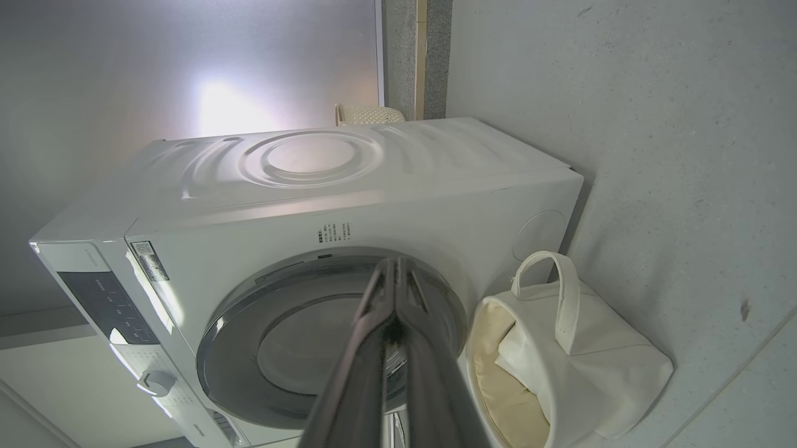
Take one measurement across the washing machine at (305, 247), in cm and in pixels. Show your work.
Real size ≈ 83.8 cm
Edges: (131, 376), (478, 121)
Size in pixels = √((478 − 131)² + (376 − 121)²) = 431 px
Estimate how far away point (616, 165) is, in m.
0.47
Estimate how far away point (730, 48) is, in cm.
31.1
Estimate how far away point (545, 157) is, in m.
0.56
